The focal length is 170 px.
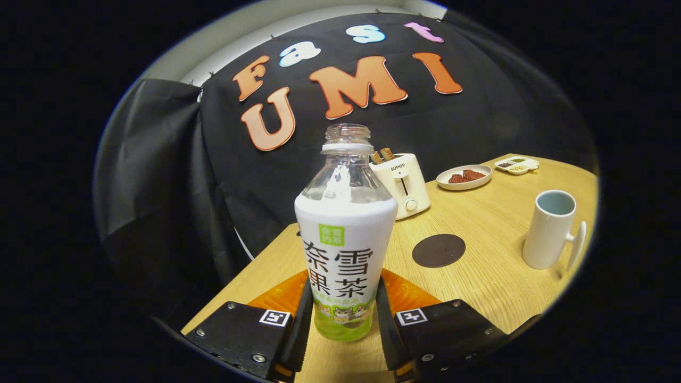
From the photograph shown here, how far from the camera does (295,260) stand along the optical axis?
1.337 feet

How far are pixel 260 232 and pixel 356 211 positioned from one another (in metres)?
0.889

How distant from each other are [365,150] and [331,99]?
2.131 ft

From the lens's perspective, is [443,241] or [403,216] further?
[403,216]

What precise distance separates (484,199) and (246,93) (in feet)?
3.631

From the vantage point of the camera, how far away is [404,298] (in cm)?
8.8

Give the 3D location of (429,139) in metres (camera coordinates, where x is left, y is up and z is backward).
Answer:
(-0.328, 0.262, -0.588)

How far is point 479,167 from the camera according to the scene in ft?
1.514

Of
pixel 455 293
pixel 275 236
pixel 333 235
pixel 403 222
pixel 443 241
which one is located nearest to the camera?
pixel 333 235

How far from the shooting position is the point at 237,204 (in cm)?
78.6

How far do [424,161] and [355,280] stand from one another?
2.128 ft

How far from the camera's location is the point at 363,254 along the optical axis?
3.30 inches

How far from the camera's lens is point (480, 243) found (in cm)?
21.6

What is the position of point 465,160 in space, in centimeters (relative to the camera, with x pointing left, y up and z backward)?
(-50.7, 18.3, -59.1)

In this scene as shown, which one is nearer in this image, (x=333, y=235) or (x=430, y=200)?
(x=333, y=235)

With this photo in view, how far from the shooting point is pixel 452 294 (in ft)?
0.518

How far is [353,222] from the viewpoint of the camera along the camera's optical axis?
7.7cm
